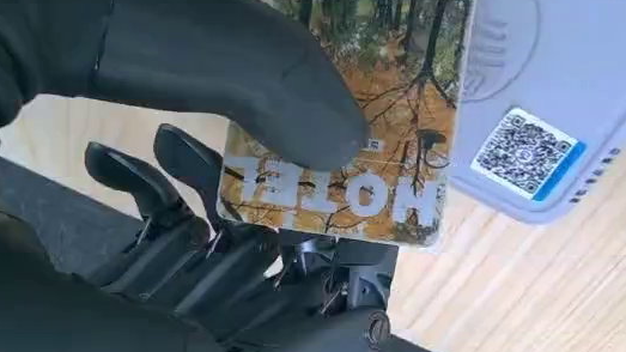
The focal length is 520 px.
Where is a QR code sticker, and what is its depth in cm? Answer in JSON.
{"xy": [523, 153], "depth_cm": 15.2}
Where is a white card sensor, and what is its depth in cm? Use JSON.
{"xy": [584, 71], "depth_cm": 13.5}
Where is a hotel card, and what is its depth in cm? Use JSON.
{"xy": [370, 71], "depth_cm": 12.6}
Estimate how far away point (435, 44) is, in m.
0.123
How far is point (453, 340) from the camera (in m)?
0.234
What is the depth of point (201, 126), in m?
0.202
